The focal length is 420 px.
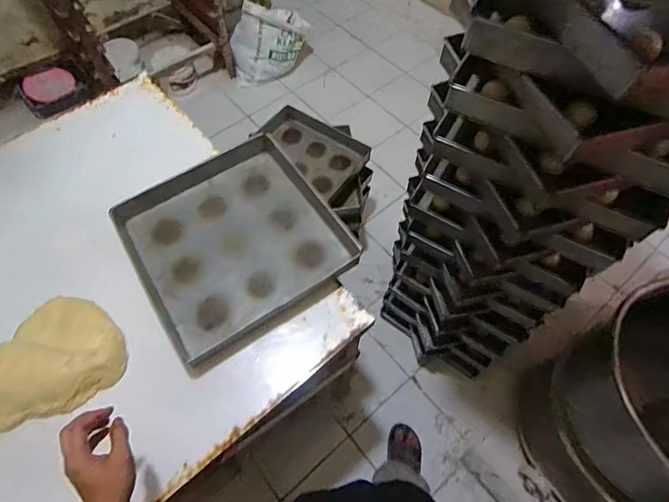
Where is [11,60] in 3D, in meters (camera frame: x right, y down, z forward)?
(-1.675, -0.989, 2.047)

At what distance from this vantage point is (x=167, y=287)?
0.902 m

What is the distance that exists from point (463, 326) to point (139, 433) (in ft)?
3.580

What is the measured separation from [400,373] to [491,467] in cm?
40.9

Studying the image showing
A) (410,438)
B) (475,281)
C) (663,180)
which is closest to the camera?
(663,180)

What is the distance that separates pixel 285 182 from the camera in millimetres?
1038

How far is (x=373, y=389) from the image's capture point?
1.559m

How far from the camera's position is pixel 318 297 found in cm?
89.7

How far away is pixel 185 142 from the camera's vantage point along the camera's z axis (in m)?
1.108

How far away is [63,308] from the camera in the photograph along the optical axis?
83.9cm

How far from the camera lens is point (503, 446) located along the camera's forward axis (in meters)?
1.505

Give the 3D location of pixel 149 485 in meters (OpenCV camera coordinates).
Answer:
(-0.310, 0.388, 0.721)

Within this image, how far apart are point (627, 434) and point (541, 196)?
0.885 meters

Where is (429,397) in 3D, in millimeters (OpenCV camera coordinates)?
(335, 515, 1564)

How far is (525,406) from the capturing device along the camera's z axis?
149.6cm

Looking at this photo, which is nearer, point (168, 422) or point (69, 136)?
point (168, 422)

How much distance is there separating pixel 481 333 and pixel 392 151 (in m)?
0.918

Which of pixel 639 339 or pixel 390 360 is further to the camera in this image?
pixel 390 360

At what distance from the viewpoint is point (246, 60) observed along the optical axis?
7.181ft

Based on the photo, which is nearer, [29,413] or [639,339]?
[29,413]

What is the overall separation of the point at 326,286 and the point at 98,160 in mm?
679

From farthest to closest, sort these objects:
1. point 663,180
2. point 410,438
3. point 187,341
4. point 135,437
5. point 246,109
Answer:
1. point 246,109
2. point 410,438
3. point 187,341
4. point 135,437
5. point 663,180

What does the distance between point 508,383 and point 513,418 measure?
0.116 metres
